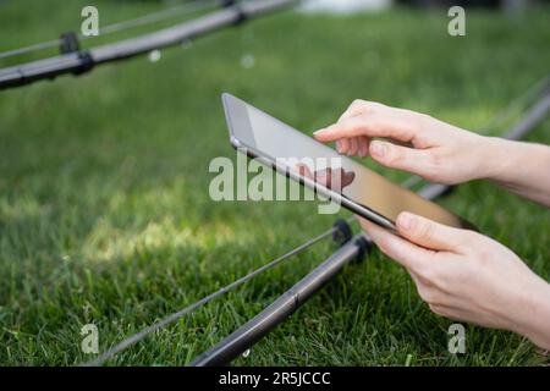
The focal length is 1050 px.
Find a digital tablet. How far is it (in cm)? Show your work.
Pixel: (326, 169)
Edge pixels: (226, 117), (473, 227)
Apparent size = sqrt((473 - 226)^2 + (227 - 117)^2) = 270 px
Real size ≈ 22.5 cm
Distance = focal length * real size / apparent size = 1050 * 22.5 / 270 = 87.5 cm
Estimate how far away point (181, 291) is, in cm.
103.1
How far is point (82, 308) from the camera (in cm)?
101.9
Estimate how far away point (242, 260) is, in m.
1.11
